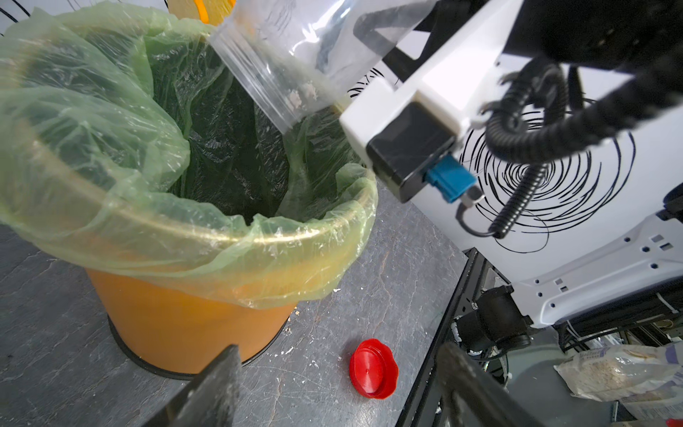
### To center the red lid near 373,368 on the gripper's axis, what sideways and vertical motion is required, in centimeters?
right 5.4 centimeters and down 27.6 centimeters

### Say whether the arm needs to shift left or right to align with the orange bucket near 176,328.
left

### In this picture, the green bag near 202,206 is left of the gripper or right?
left

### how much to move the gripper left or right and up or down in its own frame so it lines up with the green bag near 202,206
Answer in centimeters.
left 6.0 centimeters and up 4.4 centimeters

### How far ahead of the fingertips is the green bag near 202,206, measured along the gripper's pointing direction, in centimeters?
3.4 centimeters

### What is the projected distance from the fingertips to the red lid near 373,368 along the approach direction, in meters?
0.168 meters

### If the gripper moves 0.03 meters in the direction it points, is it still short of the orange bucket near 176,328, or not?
yes

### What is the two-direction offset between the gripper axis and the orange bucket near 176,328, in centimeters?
left 12.6 centimeters and down 6.8 centimeters

